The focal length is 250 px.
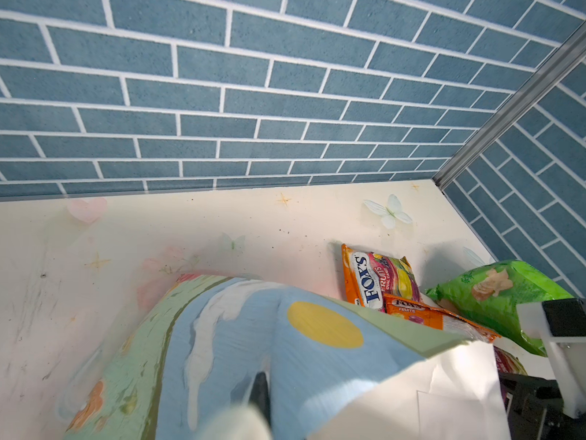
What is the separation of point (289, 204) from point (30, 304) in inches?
16.25

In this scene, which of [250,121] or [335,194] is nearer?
[250,121]

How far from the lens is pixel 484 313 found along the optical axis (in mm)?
405

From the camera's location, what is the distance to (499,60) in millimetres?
517

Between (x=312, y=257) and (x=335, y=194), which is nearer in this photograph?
(x=312, y=257)

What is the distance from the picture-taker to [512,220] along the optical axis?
64.7cm

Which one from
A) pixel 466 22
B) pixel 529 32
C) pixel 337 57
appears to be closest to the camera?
pixel 337 57

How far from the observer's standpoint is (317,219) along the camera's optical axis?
504 mm

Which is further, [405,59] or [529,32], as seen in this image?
[529,32]

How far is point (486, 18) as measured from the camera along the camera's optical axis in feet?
1.432

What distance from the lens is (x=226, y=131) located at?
16.11 inches

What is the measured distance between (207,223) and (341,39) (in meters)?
0.324

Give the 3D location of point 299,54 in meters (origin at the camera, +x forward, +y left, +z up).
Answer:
(0.363, -0.006, 0.211)

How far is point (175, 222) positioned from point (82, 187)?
0.546 ft

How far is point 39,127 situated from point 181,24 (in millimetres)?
225

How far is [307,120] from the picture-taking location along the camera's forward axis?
0.451 metres

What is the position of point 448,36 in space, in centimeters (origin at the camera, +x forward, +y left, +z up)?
(43.3, -23.6, 26.1)

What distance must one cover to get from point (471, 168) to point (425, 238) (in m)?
0.282

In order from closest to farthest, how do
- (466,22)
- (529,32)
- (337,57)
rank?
(337,57) → (466,22) → (529,32)

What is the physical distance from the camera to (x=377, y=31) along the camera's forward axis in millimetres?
382

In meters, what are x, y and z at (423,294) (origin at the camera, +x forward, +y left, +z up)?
(0.477, -0.239, -0.133)

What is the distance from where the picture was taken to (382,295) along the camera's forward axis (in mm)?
387

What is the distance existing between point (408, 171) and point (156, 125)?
2.023ft
